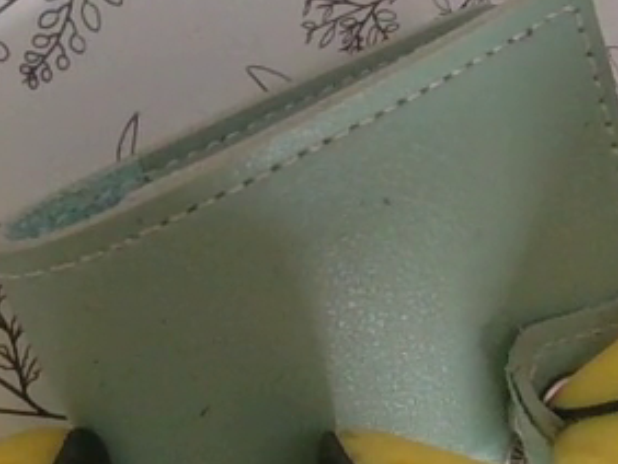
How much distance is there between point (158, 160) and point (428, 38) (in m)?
0.04

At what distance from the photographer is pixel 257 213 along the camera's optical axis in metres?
0.09

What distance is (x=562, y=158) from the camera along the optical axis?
10.0cm

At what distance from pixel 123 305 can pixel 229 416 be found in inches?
0.67

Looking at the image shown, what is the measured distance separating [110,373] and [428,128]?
41 mm

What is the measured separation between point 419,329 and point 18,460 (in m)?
0.04

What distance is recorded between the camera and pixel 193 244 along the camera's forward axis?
0.272 ft

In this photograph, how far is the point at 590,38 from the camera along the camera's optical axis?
0.323 feet

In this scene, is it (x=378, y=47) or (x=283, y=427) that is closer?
(x=283, y=427)

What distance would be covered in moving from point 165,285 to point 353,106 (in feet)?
0.09

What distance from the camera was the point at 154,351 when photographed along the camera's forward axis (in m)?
0.09

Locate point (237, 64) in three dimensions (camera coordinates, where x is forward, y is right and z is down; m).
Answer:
(0.109, -0.009, -0.022)

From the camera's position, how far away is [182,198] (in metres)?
0.08

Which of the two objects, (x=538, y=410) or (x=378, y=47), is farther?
(x=378, y=47)

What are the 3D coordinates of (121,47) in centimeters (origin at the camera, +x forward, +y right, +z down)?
(9.9, -2.2, -2.2)

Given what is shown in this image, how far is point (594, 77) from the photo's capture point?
10.0 cm

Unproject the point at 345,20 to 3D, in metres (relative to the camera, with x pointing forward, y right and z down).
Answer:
(0.118, 0.005, -0.029)

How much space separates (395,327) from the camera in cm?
9.5

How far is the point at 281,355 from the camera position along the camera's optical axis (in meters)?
0.09

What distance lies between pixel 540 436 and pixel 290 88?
0.165 ft
